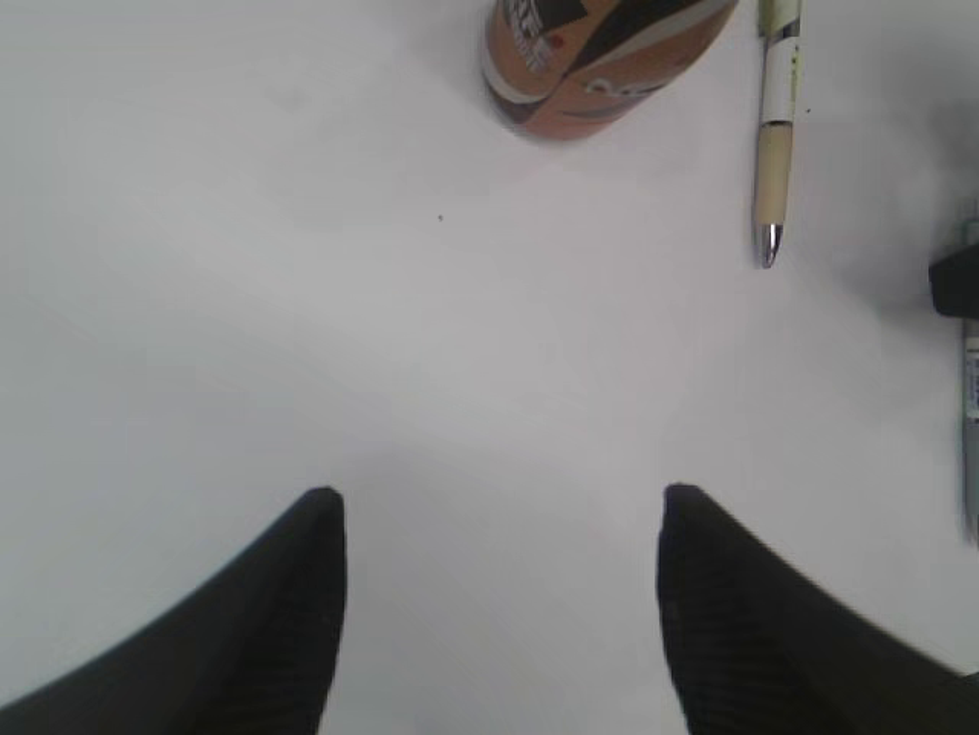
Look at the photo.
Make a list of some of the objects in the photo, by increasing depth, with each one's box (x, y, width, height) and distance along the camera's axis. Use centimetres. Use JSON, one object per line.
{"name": "brown can", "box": [482, 0, 255, 139], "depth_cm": 20.8}
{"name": "beige pen", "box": [754, 0, 48, 268], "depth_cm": 28.9}

